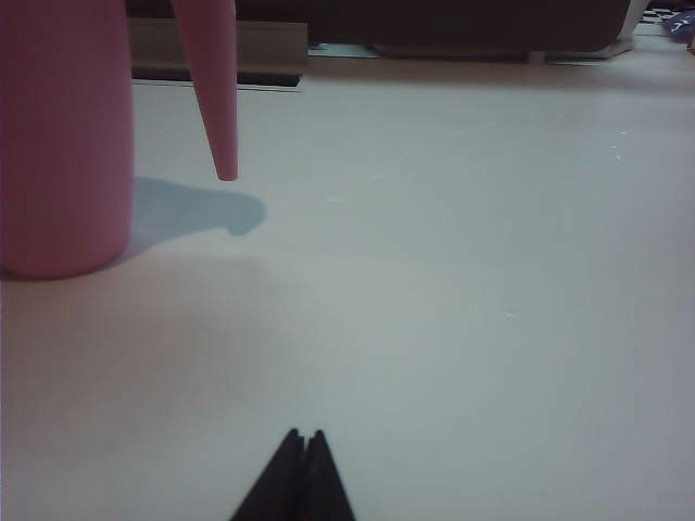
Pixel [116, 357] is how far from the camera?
approximately 27.0 centimeters
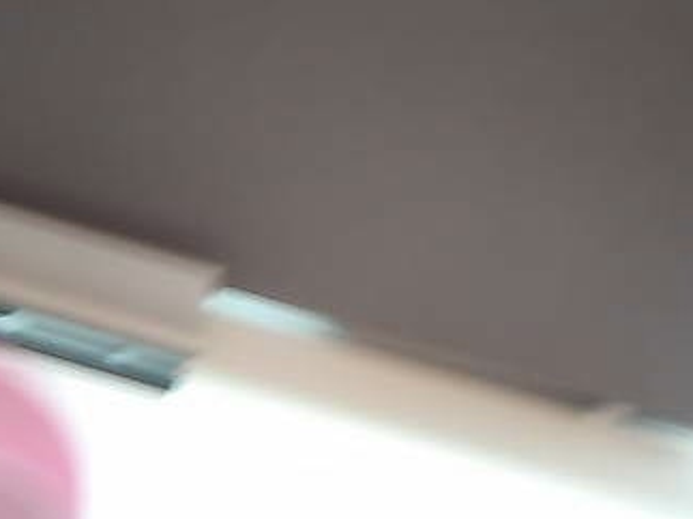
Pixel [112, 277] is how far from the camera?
approximately 73.2 centimeters
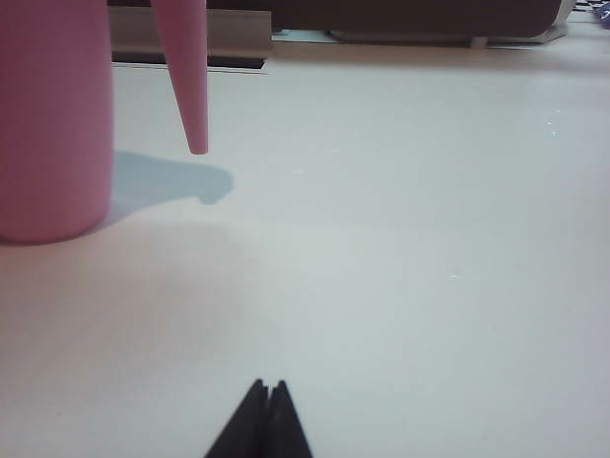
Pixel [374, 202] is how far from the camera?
approximately 36.7 centimeters
